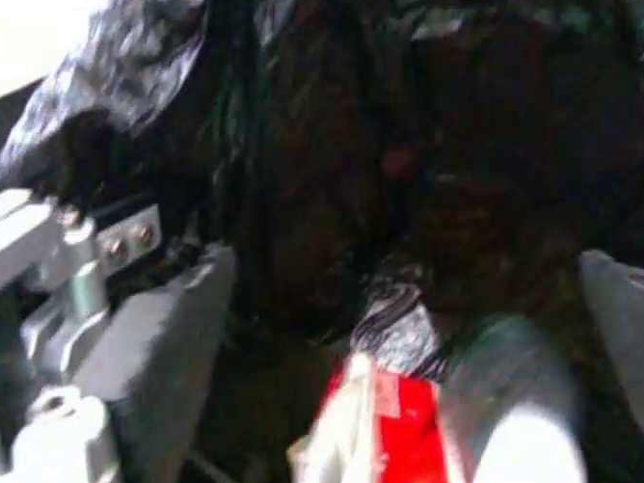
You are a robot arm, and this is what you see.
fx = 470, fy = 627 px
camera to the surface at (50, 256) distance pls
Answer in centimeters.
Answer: 14.6 centimetres
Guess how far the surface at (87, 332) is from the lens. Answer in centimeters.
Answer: 15.0 centimetres
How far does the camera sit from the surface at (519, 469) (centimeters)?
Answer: 17.6 centimetres
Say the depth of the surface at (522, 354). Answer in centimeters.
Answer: 20.0 centimetres
